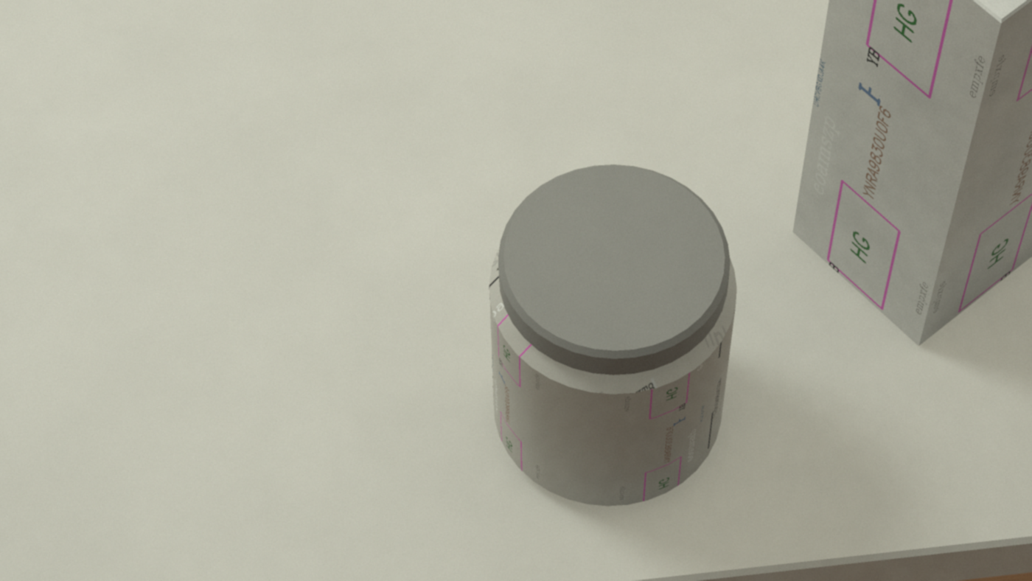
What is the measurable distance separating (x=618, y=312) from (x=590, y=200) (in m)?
0.05

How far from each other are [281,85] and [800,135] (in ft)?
0.72

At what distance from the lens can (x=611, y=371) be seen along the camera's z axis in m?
0.82

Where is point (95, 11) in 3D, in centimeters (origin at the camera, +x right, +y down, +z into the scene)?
(-18.2, -12.1, 103.2)

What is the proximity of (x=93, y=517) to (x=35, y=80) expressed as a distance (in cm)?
21.3

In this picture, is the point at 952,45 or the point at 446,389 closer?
the point at 952,45

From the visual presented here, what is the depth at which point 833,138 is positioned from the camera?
89.5cm

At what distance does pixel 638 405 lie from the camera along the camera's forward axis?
831 mm

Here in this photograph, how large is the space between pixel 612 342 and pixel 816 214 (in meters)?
0.16

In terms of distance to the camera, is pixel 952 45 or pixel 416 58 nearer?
pixel 952 45

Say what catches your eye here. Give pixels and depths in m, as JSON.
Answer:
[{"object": "jar", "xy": [611, 334], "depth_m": 0.812}]

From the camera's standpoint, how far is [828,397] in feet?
3.03

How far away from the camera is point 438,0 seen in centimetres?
103.3

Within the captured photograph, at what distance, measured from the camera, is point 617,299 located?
82.0 cm

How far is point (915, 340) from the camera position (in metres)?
0.94

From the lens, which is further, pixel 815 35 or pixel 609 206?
pixel 815 35

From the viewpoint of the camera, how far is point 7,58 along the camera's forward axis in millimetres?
1018

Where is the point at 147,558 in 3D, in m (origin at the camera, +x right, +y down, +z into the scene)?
(-0.138, 0.100, 0.891)
